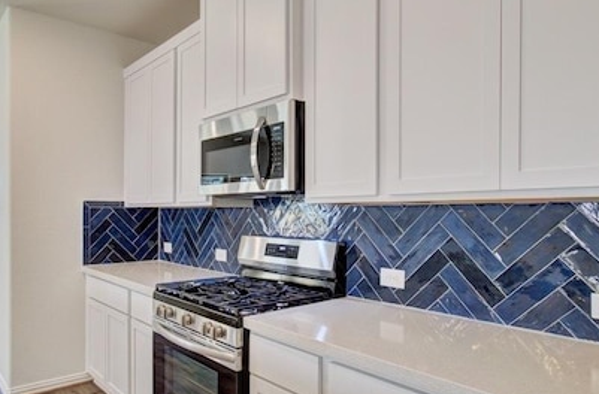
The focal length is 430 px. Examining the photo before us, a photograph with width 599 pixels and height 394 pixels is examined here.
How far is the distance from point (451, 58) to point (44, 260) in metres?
2.94

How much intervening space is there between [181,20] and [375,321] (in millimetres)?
2684

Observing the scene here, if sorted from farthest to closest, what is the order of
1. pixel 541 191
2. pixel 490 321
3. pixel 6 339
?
pixel 6 339, pixel 490 321, pixel 541 191

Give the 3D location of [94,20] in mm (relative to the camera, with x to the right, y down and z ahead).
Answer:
(-1543, -1324, 3190)

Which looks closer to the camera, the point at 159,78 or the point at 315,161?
the point at 315,161

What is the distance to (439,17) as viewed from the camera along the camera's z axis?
5.04 ft

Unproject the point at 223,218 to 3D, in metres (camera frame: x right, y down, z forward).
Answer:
(-0.53, 0.15, 2.95)

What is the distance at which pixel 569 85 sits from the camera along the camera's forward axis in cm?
127

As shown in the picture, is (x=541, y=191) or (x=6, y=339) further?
(x=6, y=339)

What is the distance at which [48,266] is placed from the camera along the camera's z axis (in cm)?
301

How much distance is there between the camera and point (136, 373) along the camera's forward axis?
247 cm

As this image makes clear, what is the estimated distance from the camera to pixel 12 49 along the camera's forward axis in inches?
115

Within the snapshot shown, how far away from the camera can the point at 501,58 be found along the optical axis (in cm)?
139

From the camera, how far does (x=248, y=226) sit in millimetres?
2722

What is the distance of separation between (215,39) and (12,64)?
5.50 feet

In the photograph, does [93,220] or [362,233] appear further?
[93,220]

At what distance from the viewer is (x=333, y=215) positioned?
2.20m

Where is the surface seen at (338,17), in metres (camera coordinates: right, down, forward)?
(0.15, -0.73, 1.83)

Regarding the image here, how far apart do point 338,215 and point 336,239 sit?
0.12 meters

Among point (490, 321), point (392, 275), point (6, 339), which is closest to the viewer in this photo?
point (490, 321)

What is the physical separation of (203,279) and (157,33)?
2.15 metres

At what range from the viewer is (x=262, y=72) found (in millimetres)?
2045

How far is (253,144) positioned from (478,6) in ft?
3.36
